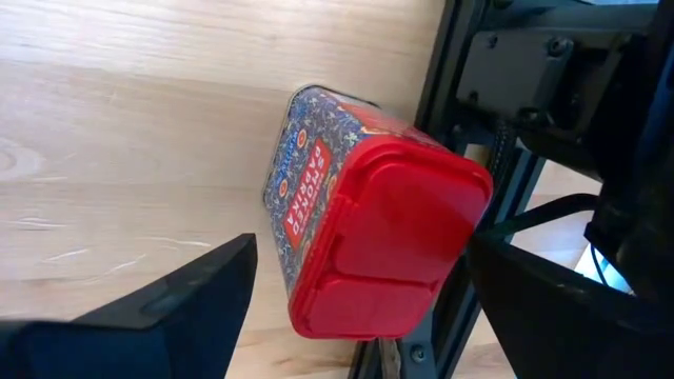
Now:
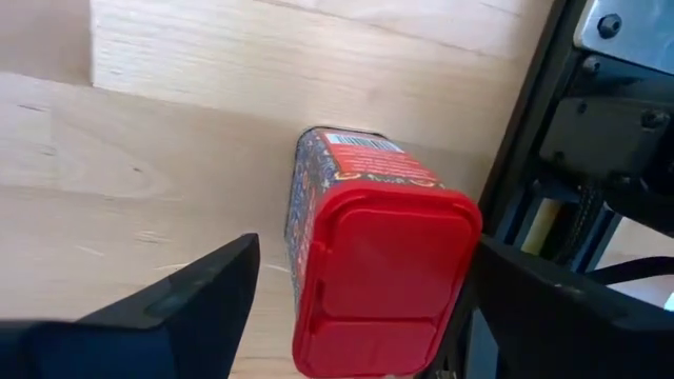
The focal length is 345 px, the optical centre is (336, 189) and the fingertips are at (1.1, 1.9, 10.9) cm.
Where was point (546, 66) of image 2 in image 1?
[460, 1]
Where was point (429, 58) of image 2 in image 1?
out of view
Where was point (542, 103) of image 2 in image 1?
[458, 41]
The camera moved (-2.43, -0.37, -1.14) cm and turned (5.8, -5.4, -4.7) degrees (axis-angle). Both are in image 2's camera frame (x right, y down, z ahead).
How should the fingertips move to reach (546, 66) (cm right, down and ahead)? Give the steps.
In image 1: (460, 1)
Lens distortion: small
Corrected for the turn = (460, 1) rotated by (-5.8, 5.4, 4.7) degrees = (505, 49)
Parallax in x = 505 - 546 = -41 px
Pixels from centre = 505 - 336 = 169 px
Depth = (focal length * move right - pixels from centre * move ahead) / parallax = (345 * (-2.43) - 169 * (-1.14)) / (-41) = (-838.35 - (-192.66)) / (-41) = -645.69 / (-41) = 15.7 cm
Right of the camera = (x - centre x) * depth / focal length = (546 - 336) * 15.7 / 345 = 9.6 cm
Down from the camera = (y - centre y) * depth / focal length = (66 - 189) * 15.7 / 345 = -5.6 cm
From the fingertips = (right, down, depth) - fingertips = (9.6, -5.6, 15.7) - (1.1, 1.9, 10.9) = (8.5, -7.5, 4.8) cm
If I closed now, would that point be between the fingertips? no
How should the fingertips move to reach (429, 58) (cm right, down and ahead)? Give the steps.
In image 1: out of view, so can't triangulate
Estimated depth: about 15.5 cm
Right of the camera = (x - centre x) * depth / focal length = (429 - 336) * 15.5 / 345 = 4.2 cm
Down from the camera = (y - centre y) * depth / focal length = (58 - 189) * 15.5 / 345 = -5.9 cm
From the fingertips = (right, down, depth) - fingertips = (4.2, -5.9, 15.5) - (1.1, 1.9, 10.9) = (3.1, -7.8, 4.6) cm
If I closed now, would that point be between the fingertips? no
